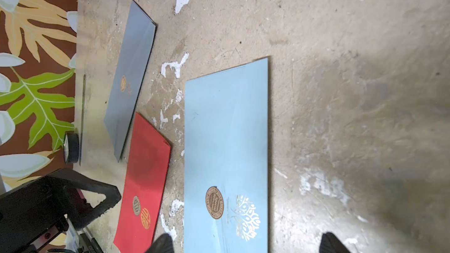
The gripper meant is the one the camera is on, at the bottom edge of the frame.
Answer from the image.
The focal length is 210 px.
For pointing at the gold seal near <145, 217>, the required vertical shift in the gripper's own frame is down.
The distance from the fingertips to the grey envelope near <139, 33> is 311 millimeters.
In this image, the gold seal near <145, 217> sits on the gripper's left.
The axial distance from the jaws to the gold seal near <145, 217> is 136 millimeters.
